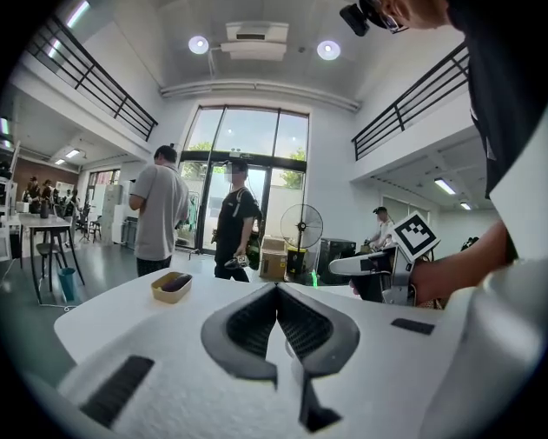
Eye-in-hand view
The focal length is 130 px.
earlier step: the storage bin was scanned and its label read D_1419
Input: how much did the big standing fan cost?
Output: i can't tell the fan's price from a photo.
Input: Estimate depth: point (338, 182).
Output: 3.30 m.
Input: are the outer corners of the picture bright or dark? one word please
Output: dark
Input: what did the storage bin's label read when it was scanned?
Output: it read D_1419
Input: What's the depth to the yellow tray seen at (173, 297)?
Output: 0.35 m.
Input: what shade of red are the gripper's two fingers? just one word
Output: black
